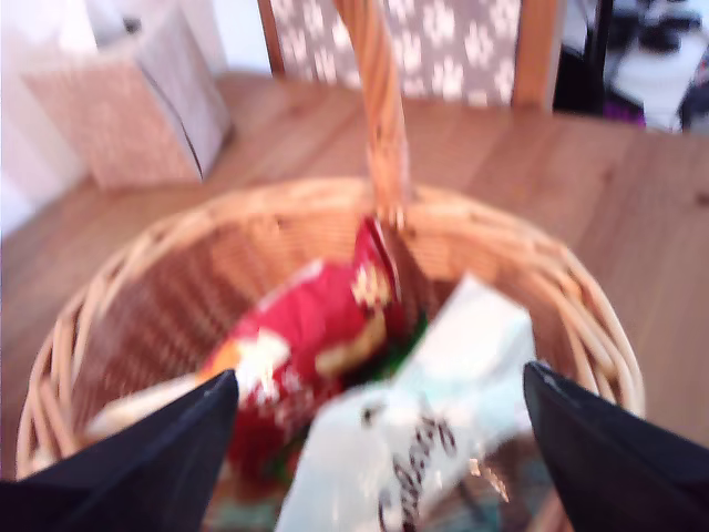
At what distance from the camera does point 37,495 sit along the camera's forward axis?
0.215 feet

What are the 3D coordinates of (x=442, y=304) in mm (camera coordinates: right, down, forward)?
(35, 14, 216)

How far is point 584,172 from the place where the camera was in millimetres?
370

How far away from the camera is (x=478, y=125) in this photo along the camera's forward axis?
1.432 ft

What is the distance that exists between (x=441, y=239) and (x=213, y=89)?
1.212ft

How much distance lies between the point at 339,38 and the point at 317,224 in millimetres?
353

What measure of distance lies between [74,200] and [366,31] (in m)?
0.433

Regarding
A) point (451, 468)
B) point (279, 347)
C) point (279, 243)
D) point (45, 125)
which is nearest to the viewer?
point (451, 468)

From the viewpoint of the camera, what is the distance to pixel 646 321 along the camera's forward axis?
27.9 cm

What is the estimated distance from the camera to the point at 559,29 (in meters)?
0.394

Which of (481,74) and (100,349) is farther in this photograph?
(481,74)

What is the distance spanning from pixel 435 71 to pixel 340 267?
0.326m

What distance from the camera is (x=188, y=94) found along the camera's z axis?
444 mm

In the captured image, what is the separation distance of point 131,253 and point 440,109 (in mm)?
331

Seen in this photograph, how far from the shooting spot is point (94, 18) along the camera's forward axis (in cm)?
40.9

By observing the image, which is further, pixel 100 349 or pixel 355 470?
pixel 100 349

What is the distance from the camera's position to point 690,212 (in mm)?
326

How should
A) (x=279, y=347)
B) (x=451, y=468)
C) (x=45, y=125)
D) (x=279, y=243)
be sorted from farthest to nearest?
(x=45, y=125) → (x=279, y=243) → (x=279, y=347) → (x=451, y=468)

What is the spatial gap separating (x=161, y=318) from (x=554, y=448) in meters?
0.193

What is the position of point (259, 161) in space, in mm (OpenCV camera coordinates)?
(-96, -103, 468)

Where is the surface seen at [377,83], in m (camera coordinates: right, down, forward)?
(0.005, -0.064, 0.169)

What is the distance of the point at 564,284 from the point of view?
0.542ft

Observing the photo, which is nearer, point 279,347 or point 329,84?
point 279,347
